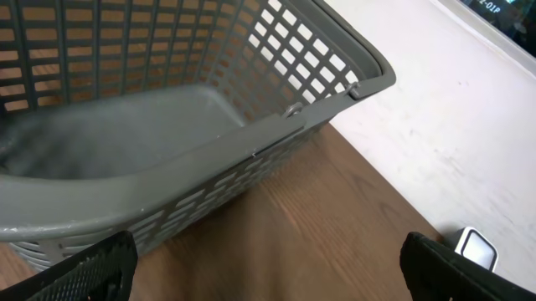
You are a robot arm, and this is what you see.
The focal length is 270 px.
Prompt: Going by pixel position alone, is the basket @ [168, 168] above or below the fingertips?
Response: Above

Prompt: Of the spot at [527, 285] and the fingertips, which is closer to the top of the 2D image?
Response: The fingertips

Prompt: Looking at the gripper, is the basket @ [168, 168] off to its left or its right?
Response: Left

